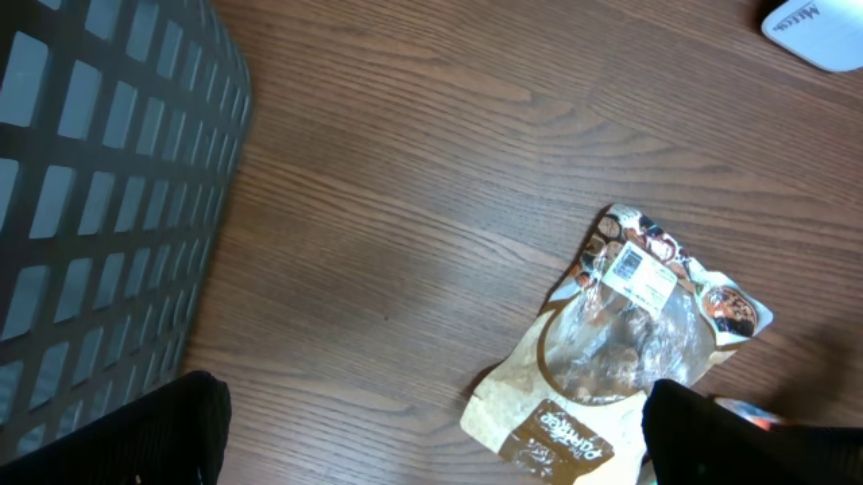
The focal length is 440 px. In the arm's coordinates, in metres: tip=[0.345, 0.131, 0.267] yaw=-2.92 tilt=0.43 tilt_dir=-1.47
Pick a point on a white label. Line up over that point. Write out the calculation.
White label: pixel (639, 278)
Where the gripper would land: (413, 274)
Gap right in the picture ≈ 0.178 m
Gap up in the picture ≈ 0.001 m
Picture right, in the arm's axes = (cos(yaw), sin(yaw)) = (cos(-2.92), sin(-2.92)) = (-0.976, -0.220)
Picture up, in the arm's axes = (-sin(yaw), cos(yaw)) = (0.220, -0.976)
Move = gap right × picture right + gap up × picture up = 0.178 × (-0.976, -0.220) + 0.001 × (0.220, -0.976) = (-0.174, -0.040) m
Target = tip + move = (0.345, 0.131) + (-0.174, -0.040) = (0.171, 0.091) m
Length of the move = √((-0.174)² + (-0.040)²) = 0.179 m
Already lined up (within 0.02 m)? 0.179 ≥ 0.02, so no
